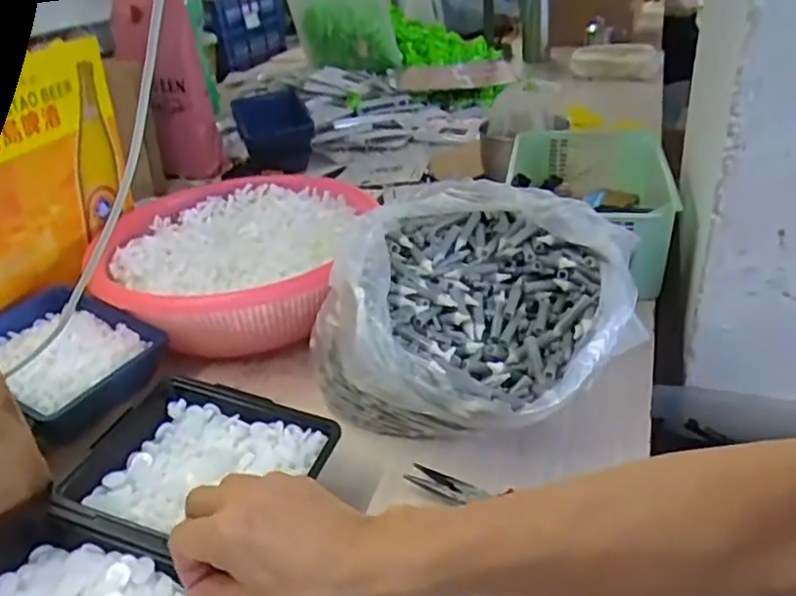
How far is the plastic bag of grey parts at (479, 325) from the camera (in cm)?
57.3
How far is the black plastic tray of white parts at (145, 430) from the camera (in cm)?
49.2
